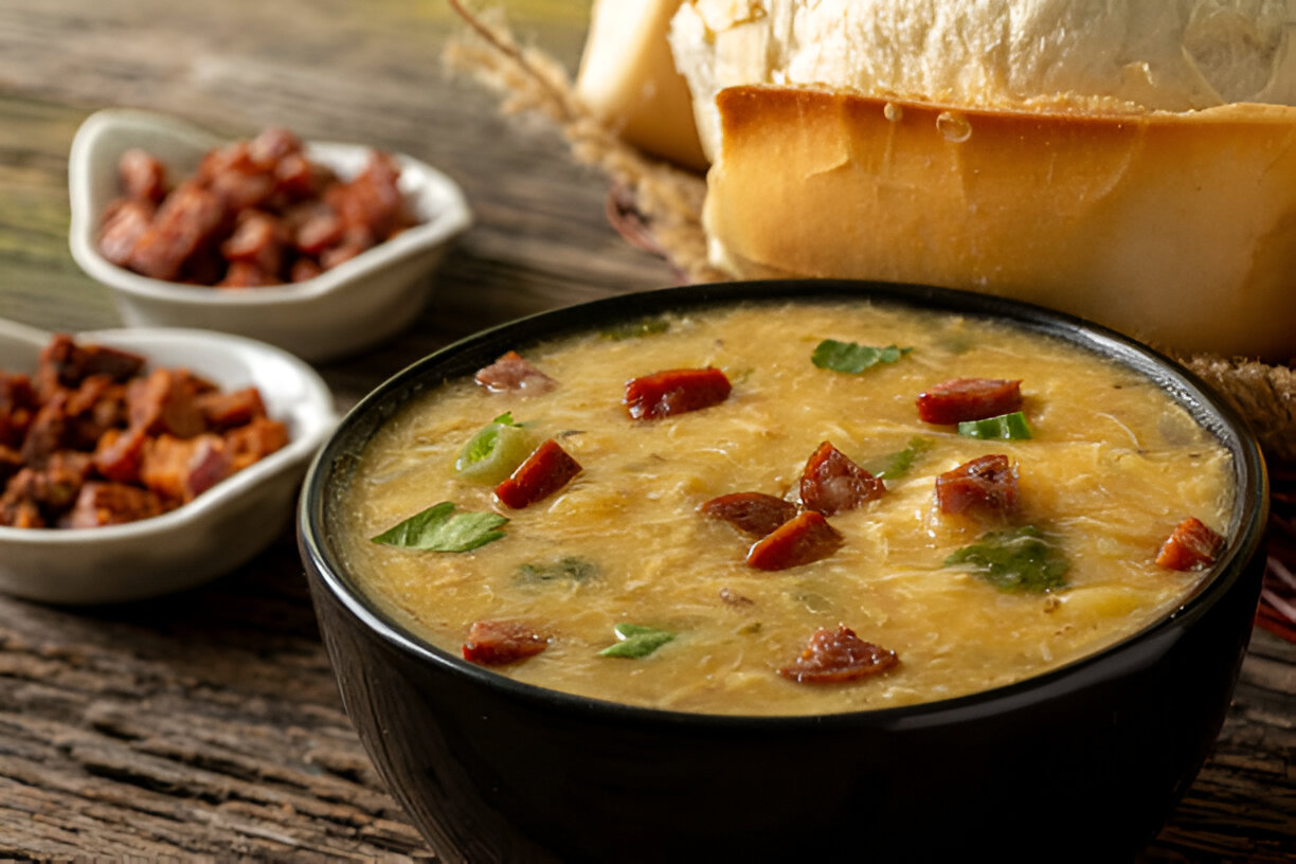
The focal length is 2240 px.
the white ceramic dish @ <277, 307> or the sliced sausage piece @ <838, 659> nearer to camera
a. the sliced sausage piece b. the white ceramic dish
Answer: a
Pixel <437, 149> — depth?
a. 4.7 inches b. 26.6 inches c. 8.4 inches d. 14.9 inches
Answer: b
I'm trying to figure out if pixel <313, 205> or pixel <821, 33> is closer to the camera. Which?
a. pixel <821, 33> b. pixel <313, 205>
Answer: a
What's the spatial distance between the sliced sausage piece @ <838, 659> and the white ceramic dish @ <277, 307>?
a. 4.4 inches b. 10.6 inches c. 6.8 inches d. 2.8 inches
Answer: b
